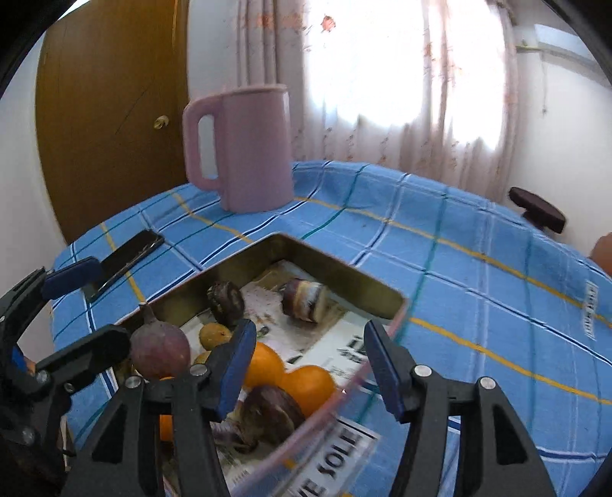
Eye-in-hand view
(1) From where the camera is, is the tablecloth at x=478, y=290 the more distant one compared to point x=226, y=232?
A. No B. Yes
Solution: A. No
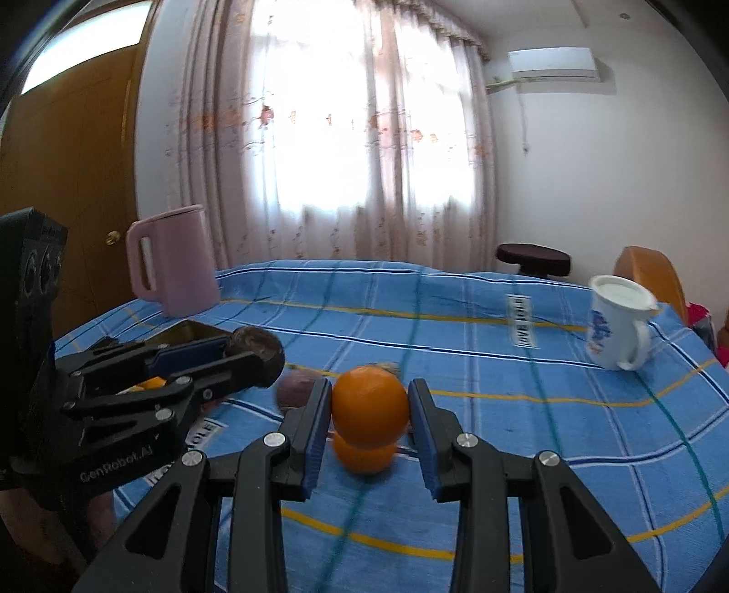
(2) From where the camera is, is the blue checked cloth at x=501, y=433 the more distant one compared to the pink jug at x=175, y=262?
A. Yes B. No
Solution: B. No
